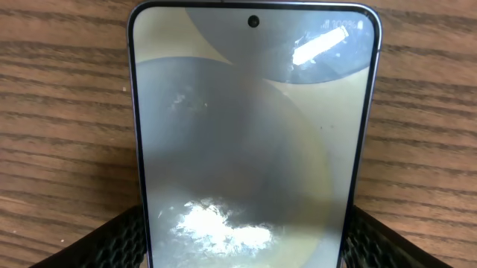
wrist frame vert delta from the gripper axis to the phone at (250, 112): 0.044 meters up
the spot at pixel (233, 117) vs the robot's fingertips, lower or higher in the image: higher
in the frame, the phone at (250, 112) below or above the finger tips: above
